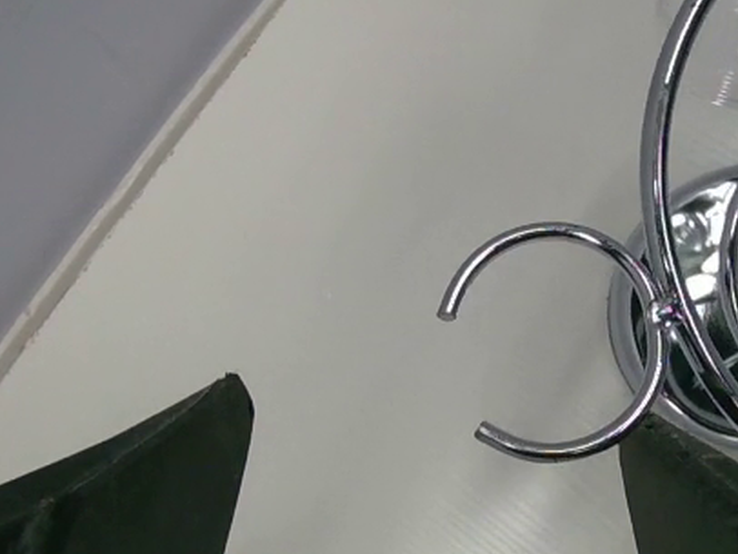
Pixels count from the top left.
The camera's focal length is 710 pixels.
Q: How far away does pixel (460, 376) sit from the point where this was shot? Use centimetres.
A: 37.9
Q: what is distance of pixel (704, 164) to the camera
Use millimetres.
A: 360
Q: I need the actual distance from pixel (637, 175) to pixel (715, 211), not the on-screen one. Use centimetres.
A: 5.1
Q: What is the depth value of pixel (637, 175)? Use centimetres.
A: 37.1
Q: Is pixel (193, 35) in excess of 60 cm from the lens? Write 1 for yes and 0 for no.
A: 0
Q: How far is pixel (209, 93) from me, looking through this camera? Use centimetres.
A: 47.2
